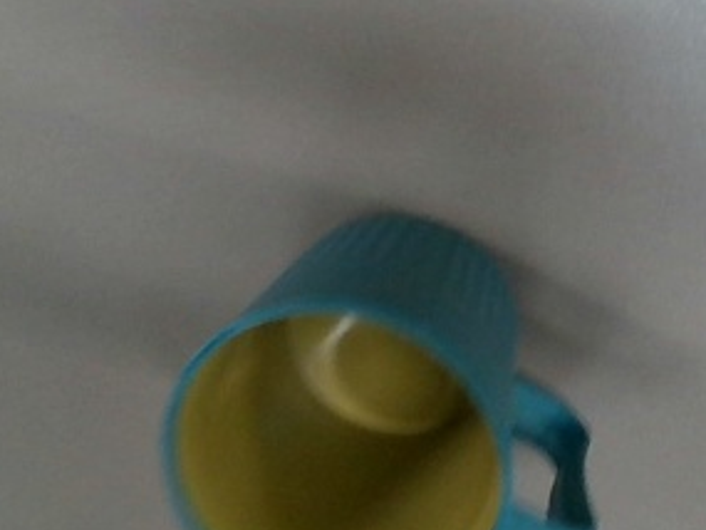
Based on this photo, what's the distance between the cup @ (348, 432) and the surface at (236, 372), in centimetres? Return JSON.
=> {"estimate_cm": 4.9}
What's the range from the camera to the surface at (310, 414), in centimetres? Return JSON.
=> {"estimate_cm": 29.9}
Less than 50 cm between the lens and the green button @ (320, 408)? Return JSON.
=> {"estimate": null}
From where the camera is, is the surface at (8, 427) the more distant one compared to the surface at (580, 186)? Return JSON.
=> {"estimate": true}
